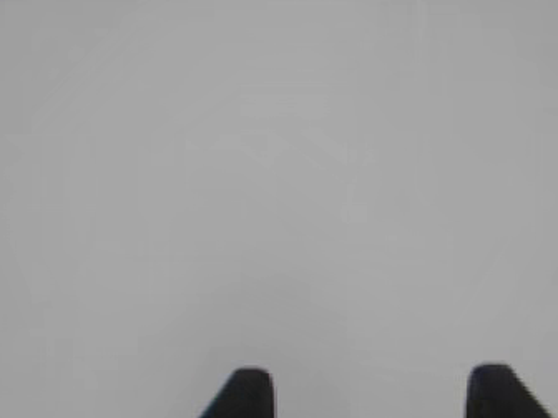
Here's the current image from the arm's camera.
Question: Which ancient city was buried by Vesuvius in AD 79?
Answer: Pompeii

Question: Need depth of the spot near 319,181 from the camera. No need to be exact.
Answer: 20 inches

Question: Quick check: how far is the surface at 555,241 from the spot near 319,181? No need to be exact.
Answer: 6 inches

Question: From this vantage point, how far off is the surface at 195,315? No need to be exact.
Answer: 18 inches

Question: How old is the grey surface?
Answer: I can't tell the surface's age from this photo.

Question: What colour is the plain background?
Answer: The plain background is light grey.

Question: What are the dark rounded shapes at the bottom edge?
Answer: Probably the gripper's fingertips

